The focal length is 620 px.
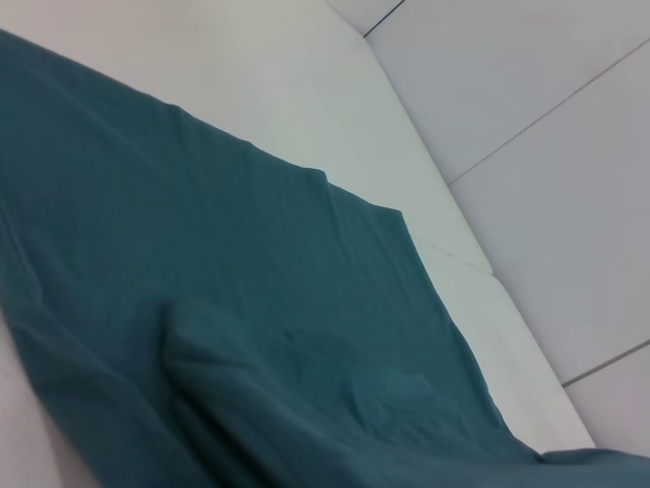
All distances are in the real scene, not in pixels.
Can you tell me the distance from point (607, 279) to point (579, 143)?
21.7cm

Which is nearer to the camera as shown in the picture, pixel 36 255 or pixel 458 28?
pixel 36 255

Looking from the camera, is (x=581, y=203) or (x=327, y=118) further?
(x=581, y=203)

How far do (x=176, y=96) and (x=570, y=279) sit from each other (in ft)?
2.192

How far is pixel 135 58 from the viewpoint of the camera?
1.647 feet

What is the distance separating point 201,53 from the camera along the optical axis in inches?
24.01

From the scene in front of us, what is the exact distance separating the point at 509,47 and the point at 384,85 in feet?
0.740

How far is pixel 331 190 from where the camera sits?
64.0cm

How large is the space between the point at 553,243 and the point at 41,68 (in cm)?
78.5

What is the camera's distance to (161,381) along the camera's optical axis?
31.6 centimetres

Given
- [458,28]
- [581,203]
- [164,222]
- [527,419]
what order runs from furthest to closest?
[458,28], [581,203], [527,419], [164,222]

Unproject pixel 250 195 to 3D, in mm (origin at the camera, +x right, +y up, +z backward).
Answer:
(-56, 43, -501)

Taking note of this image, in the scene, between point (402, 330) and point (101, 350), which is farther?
point (402, 330)

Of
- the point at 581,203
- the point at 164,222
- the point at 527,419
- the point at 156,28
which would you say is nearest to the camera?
the point at 164,222

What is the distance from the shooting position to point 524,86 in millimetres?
1039

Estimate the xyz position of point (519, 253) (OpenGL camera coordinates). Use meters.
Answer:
(0.317, -0.008, -0.987)

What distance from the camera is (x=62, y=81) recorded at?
0.400m

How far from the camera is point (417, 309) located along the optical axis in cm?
63.3

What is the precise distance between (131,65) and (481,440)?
439mm

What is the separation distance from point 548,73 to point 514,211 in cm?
23.3

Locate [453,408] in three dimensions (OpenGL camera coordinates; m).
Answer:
(0.118, -0.141, -0.549)

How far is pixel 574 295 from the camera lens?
0.925 m

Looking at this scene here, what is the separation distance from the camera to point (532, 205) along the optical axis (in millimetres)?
990
